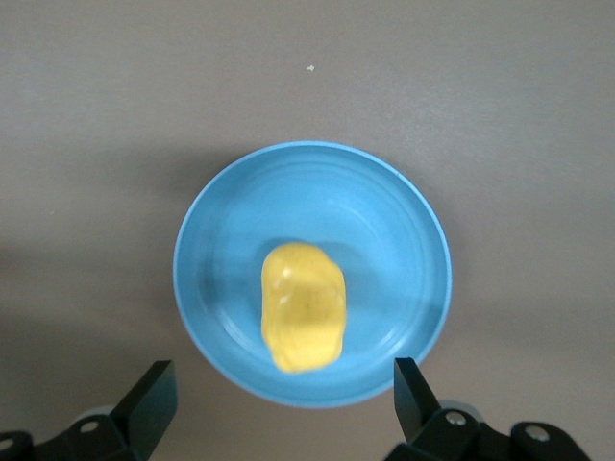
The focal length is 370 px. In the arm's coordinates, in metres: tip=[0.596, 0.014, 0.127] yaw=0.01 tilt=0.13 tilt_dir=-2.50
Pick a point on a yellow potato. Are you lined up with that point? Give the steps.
Yellow potato: at (304, 288)
Spot straight below the gripper: (305, 299)
Gap right in the image ≈ -0.001 m
Gap up in the image ≈ 0.007 m
Image right, in the arm's axes = (cos(yaw), sin(yaw)) = (cos(0.01), sin(0.01)) = (1.000, 0.010)
Image up, in the arm's axes = (-sin(yaw), cos(yaw)) = (-0.010, 1.000)
Move = gap right × image right + gap up × image up = -0.001 × (1.000, 0.010) + 0.007 × (-0.010, 1.000) = (-0.001, 0.007) m
Target = tip + move = (0.596, 0.014) + (-0.001, 0.007) = (0.595, 0.021) m
Length of the move = √((-0.001)² + 0.007²) = 0.007 m
Lined up (within 0.02 m)? 0.007 < 0.02, so yes
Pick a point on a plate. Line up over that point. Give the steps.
Plate: at (330, 196)
Spot straight below the gripper: (305, 299)
Gap right in the image ≈ 0.015 m
Gap up in the image ≈ 0.064 m
Image right, in the arm's axes = (cos(yaw), sin(yaw)) = (cos(0.01), sin(0.01)) = (1.000, 0.010)
Image up, in the arm's axes = (-sin(yaw), cos(yaw)) = (-0.010, 1.000)
Move = gap right × image right + gap up × image up = 0.015 × (1.000, 0.010) + 0.064 × (-0.010, 1.000) = (0.014, 0.064) m
Target = tip + move = (0.596, 0.014) + (0.014, 0.064) = (0.610, 0.078) m
Length of the move = √(0.014² + 0.064²) = 0.066 m
Already lined up (within 0.02 m)? 0.066 ≥ 0.02, so no
